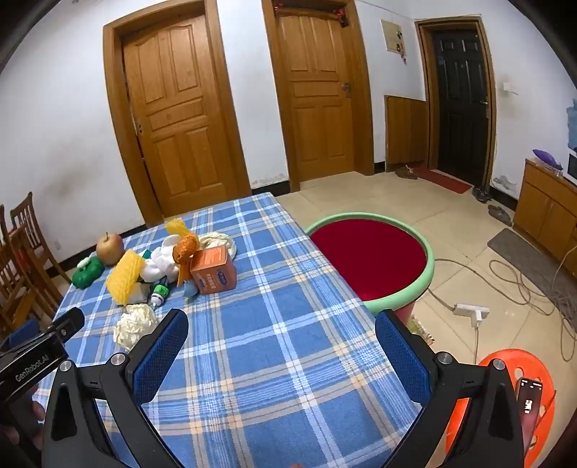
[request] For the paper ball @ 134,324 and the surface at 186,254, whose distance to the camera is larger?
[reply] surface at 186,254
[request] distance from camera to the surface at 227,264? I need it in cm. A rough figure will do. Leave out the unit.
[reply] 27
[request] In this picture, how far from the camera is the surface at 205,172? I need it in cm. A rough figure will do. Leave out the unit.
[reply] 187
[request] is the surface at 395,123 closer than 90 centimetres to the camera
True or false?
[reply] False
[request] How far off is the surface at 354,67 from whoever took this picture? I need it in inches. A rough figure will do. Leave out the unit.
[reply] 63
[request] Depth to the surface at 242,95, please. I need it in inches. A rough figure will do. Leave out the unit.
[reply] 56
